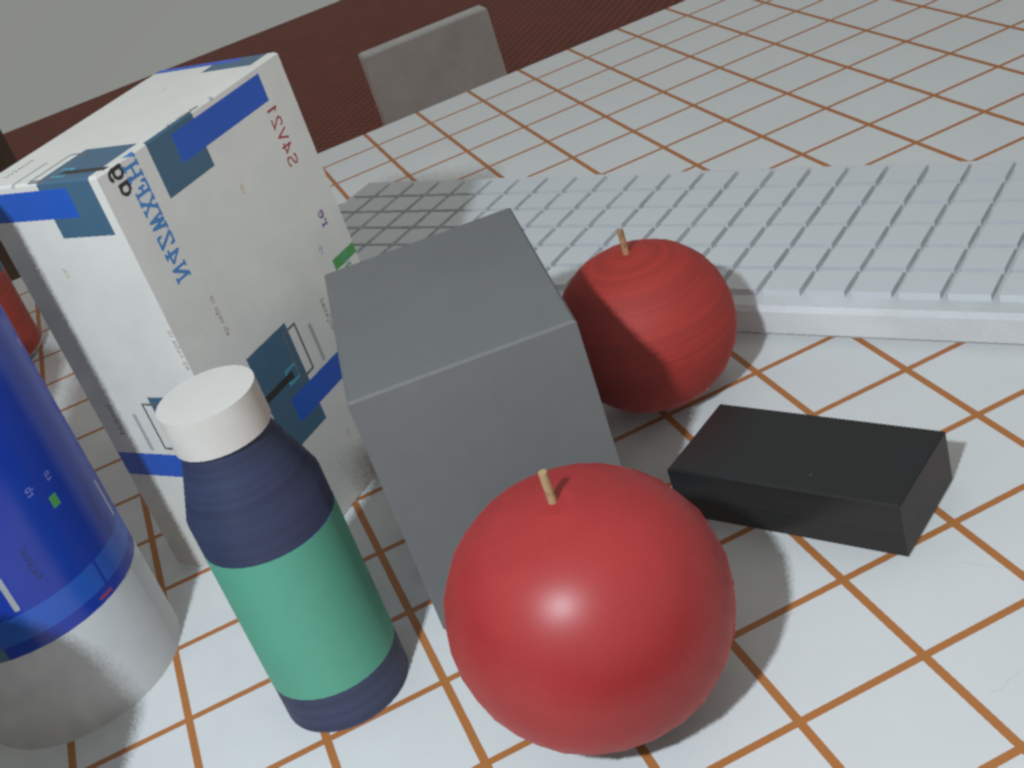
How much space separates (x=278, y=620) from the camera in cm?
38.6

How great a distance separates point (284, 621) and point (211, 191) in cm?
15.6

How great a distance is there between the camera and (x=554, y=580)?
330 mm

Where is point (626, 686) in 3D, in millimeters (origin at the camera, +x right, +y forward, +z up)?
(29, 328, -77)

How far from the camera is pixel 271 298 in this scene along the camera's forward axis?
0.475 metres

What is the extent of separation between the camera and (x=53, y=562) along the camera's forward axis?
0.420 meters

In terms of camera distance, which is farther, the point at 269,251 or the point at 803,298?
the point at 803,298

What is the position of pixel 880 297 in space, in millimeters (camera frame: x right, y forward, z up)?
(145, 505, 34)

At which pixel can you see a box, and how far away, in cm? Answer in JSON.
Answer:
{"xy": [462, 379], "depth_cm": 39.3}

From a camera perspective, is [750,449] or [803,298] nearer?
[750,449]

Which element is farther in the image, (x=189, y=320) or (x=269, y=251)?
(x=269, y=251)

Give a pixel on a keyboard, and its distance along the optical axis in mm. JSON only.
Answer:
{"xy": [769, 238], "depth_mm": 568}

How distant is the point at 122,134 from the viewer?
1.442 feet

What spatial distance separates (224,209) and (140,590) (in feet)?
0.452

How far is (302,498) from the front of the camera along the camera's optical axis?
375 millimetres

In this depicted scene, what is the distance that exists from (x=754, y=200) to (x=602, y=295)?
0.525 ft

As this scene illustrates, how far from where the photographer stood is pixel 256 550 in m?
0.372

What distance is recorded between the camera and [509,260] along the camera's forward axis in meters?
0.441

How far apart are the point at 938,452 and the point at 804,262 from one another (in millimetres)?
150
